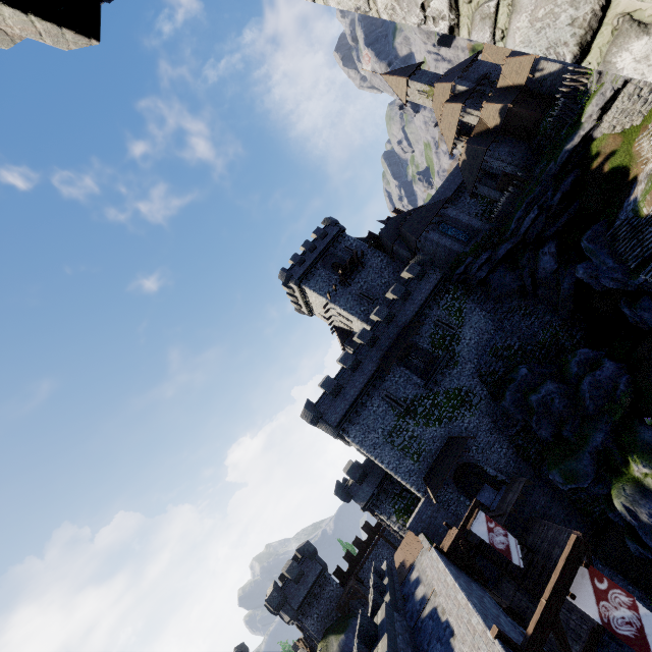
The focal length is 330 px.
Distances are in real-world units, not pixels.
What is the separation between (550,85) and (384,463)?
40.9m

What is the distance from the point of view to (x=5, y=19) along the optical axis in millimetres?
2779

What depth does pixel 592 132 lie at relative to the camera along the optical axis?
27.0 metres

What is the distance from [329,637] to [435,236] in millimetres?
42816

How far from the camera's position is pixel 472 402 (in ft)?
96.6

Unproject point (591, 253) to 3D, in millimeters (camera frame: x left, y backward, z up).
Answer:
(-20873, -25641, 5729)

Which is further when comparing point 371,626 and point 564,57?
point 371,626

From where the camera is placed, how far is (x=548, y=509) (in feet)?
83.9

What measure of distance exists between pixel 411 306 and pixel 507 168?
19.6m

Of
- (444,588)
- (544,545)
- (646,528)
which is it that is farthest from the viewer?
(544,545)

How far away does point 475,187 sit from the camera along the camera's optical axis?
40625 mm

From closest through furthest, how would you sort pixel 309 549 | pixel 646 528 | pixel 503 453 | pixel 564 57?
pixel 564 57
pixel 646 528
pixel 503 453
pixel 309 549

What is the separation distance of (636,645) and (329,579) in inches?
1418

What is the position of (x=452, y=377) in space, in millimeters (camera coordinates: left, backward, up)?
(-11885, -30547, -4821)

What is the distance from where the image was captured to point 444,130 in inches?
1781

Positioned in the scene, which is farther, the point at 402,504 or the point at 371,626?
the point at 402,504

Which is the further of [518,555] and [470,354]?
[470,354]

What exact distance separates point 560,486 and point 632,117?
27.8 meters

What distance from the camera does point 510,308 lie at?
31844mm

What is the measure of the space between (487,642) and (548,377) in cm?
2394

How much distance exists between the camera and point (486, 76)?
40969mm

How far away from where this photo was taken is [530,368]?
27.9 metres

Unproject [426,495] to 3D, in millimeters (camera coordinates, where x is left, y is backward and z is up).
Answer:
(-8345, -27109, -14105)
